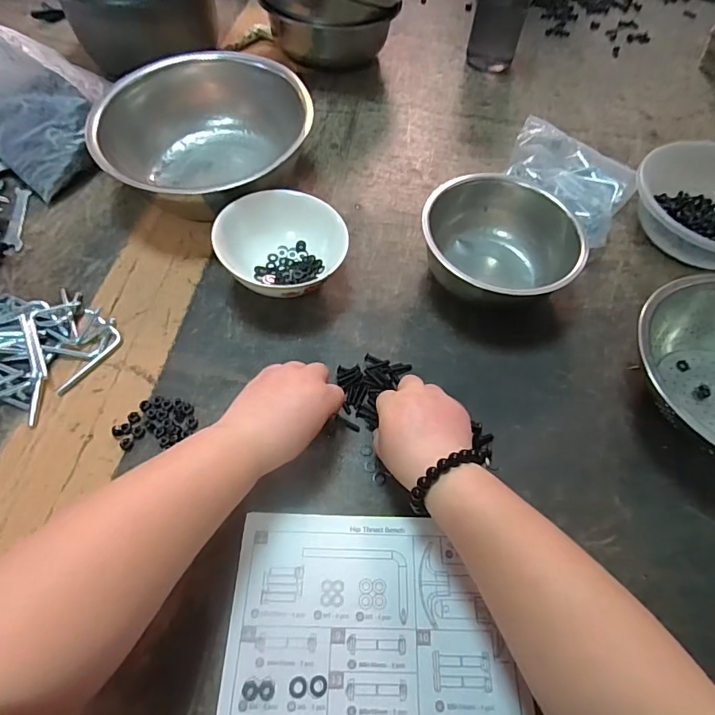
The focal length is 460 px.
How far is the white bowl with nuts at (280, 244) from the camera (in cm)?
48.3
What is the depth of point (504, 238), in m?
0.447
